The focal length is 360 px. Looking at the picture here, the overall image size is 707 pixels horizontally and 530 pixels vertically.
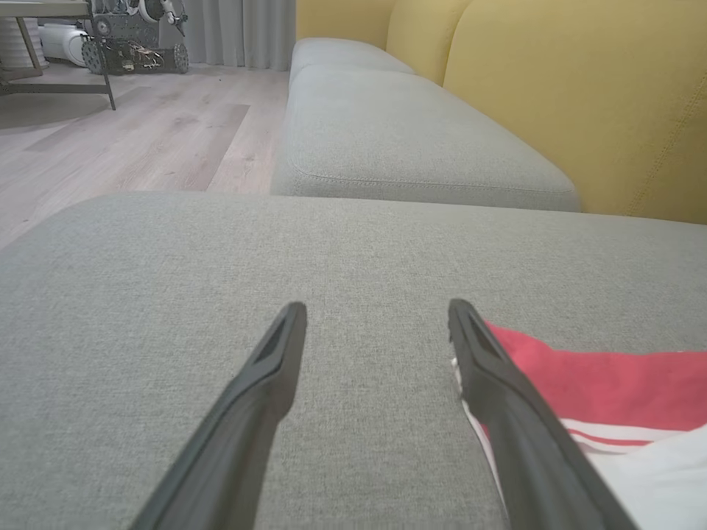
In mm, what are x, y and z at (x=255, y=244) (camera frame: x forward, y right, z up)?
(316, -84, 18)

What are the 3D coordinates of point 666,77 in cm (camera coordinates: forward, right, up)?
(53.5, 49.6, 30.0)

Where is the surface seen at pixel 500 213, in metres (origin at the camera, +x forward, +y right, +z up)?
(0.417, 0.173, 0.061)

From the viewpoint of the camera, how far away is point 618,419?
0.18 m

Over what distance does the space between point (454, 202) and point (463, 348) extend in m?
0.55

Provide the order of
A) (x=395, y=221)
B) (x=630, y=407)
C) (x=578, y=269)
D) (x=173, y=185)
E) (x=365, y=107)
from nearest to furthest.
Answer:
(x=630, y=407)
(x=578, y=269)
(x=395, y=221)
(x=365, y=107)
(x=173, y=185)

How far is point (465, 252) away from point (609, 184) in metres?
0.51

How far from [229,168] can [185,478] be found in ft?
4.83

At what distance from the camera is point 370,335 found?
0.23m

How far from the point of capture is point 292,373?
87 millimetres

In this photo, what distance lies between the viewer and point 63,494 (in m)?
0.15

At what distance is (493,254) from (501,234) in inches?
1.97

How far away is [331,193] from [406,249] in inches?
11.05

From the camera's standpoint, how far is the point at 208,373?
204 mm

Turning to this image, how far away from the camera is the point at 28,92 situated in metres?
1.94

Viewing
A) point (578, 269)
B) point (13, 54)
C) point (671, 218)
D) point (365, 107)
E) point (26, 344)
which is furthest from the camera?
point (13, 54)

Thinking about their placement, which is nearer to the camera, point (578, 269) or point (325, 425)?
point (325, 425)

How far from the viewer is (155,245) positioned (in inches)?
12.17

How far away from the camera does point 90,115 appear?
1799mm

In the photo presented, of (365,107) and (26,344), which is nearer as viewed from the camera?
(26,344)

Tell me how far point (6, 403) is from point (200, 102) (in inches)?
91.60

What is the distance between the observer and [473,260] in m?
0.31

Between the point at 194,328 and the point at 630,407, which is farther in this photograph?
the point at 194,328
